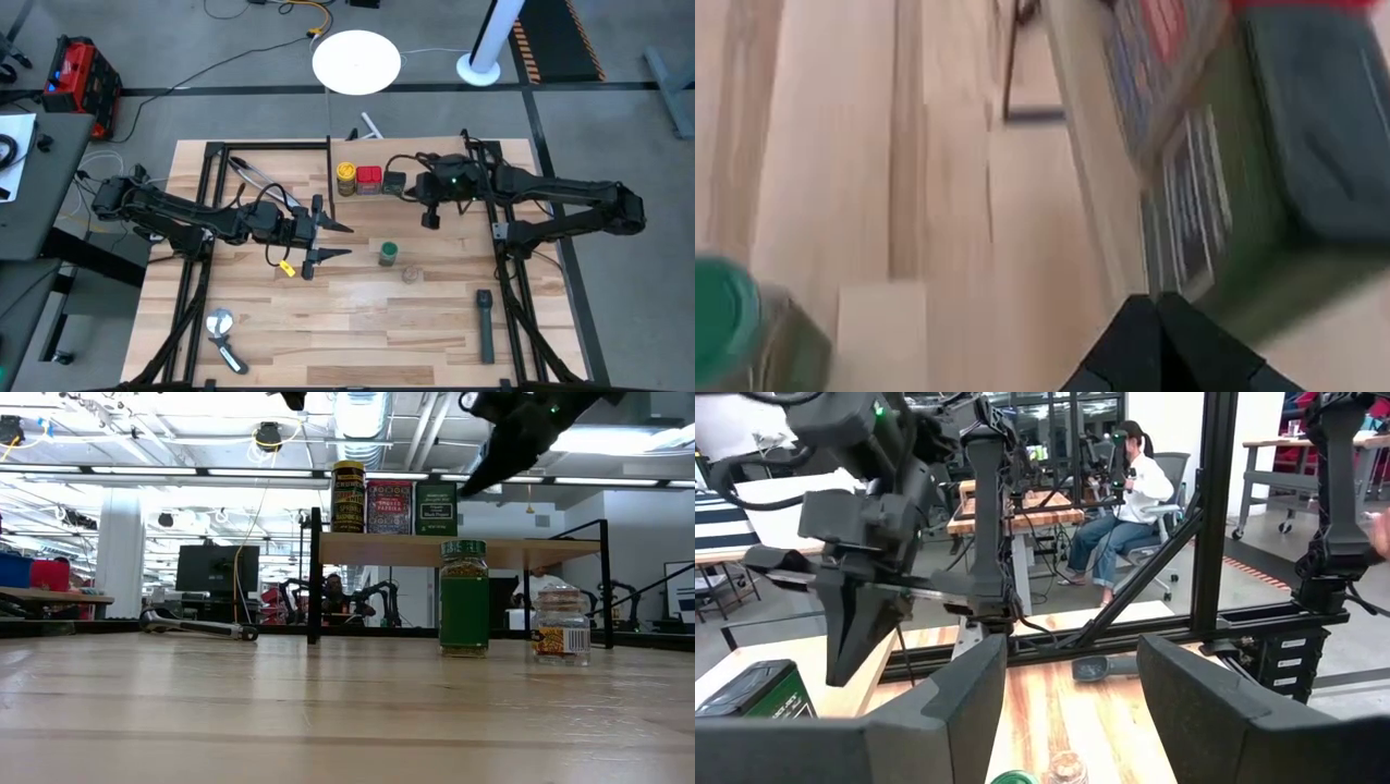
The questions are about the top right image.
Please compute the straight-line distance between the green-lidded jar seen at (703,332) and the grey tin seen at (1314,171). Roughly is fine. ~189 millimetres
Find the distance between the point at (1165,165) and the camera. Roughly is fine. The point at (1165,165) sits about 162 millimetres away.
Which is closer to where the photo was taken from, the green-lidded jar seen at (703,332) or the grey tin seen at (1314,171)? It's the grey tin.
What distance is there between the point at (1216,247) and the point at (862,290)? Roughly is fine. Looks like 232 millimetres.
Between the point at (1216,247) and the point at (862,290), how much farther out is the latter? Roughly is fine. Estimated 183 millimetres.
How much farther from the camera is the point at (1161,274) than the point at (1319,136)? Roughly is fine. Looks like 58 millimetres.
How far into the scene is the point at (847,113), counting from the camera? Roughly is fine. Roughly 366 millimetres from the viewpoint.
